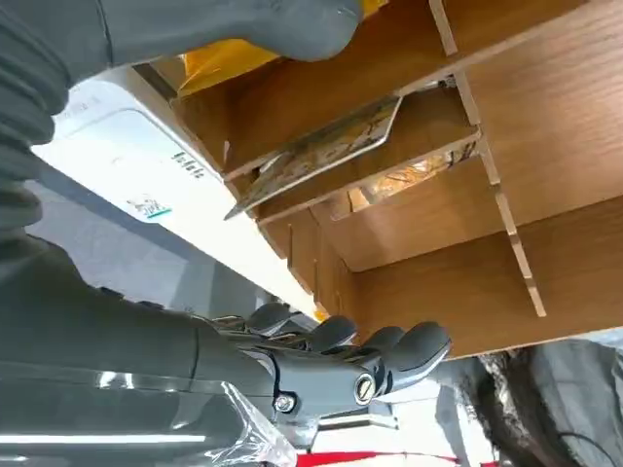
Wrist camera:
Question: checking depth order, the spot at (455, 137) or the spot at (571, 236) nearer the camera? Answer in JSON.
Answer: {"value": "spot at (455, 137)"}

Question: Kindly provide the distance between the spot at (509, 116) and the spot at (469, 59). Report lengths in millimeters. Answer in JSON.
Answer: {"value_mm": 62}

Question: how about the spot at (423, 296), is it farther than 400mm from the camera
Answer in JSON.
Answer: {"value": false}

